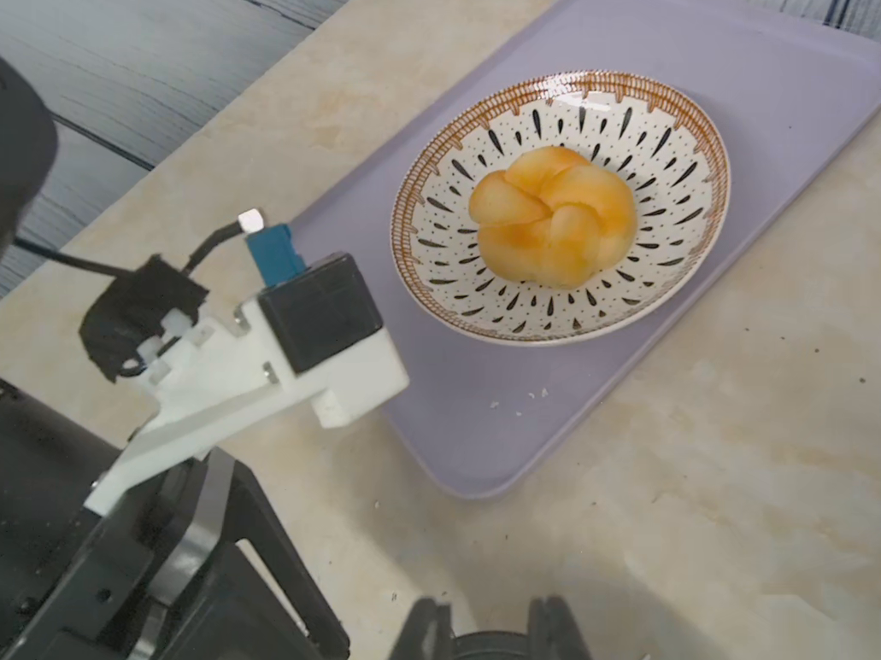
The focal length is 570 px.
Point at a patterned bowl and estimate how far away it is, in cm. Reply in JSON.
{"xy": [563, 126], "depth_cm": 39.1}
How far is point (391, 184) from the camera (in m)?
0.433
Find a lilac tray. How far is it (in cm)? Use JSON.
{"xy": [786, 106], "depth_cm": 36.3}
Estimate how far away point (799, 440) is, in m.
0.264
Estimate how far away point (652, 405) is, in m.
0.291
